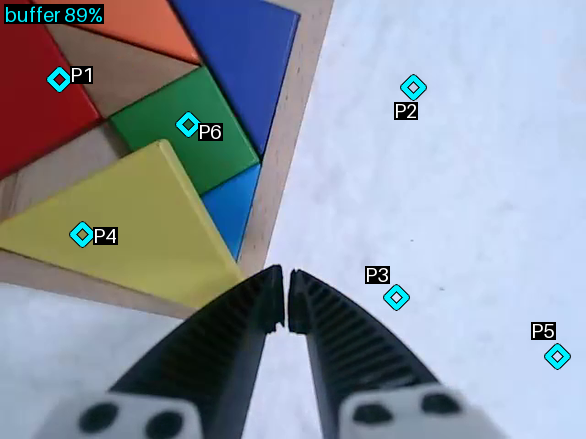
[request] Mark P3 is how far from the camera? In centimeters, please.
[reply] Approx. 16.2 centimeters
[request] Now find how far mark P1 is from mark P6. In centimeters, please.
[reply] Approx. 4.0 centimeters
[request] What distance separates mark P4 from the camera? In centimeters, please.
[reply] Approx. 13.1 centimeters
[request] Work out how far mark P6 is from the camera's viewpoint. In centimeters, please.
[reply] Approx. 13.5 centimeters
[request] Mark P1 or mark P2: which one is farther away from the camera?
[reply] Mark P2
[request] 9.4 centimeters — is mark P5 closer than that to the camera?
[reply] No
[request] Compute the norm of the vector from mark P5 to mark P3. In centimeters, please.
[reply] Approx. 8.3 centimeters
